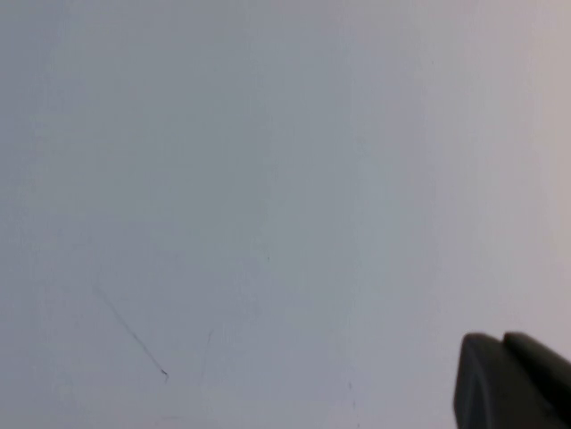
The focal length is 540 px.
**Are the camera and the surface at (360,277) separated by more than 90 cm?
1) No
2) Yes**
1

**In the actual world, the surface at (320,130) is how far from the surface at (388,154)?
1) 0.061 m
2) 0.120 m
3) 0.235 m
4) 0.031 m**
1

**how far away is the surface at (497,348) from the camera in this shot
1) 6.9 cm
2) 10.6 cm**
2

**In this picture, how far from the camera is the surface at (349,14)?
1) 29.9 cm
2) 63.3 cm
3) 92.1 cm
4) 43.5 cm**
4

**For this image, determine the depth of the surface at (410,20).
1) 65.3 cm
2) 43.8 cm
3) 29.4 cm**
2

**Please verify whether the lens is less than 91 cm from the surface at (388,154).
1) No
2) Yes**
2

